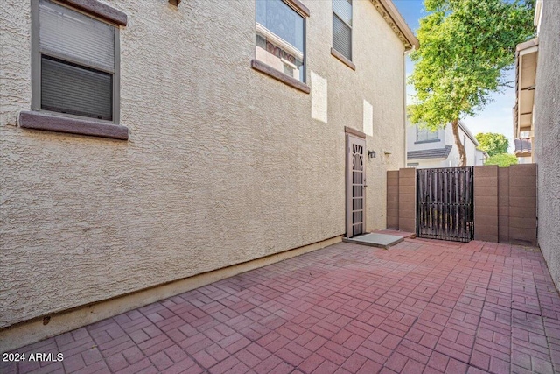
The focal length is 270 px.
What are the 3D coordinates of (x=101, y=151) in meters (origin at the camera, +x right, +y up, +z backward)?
(-1.93, 0.39, -2.90)

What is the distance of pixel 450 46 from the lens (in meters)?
11.9

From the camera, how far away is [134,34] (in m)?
3.14

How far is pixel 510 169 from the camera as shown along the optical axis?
265 inches

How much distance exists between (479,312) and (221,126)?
4.09 metres

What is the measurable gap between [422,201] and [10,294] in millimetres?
8886

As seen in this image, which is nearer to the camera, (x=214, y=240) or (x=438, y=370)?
(x=438, y=370)

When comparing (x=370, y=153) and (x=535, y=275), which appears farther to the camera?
(x=370, y=153)

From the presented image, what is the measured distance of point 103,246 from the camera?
2.90 m

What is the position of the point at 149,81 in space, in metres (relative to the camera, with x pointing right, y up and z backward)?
(-1.60, 1.29, -3.28)

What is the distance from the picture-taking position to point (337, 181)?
21.9ft

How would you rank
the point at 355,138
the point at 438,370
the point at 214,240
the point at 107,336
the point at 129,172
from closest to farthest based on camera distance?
the point at 438,370 < the point at 107,336 < the point at 129,172 < the point at 214,240 < the point at 355,138

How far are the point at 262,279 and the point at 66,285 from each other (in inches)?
95.3

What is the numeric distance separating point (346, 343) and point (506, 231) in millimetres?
6725

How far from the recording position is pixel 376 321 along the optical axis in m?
2.87

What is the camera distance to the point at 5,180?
7.74 feet

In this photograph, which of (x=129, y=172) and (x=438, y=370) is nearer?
(x=438, y=370)

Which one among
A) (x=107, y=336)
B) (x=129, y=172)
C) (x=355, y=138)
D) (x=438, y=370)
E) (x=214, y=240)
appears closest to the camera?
(x=438, y=370)

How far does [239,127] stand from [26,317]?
10.8 feet

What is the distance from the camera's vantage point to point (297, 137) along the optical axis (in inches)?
217

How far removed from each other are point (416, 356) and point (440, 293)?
1.67 metres

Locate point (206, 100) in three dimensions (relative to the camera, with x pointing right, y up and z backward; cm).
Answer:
(-105, 125, -386)

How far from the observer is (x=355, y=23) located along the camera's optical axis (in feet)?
24.9
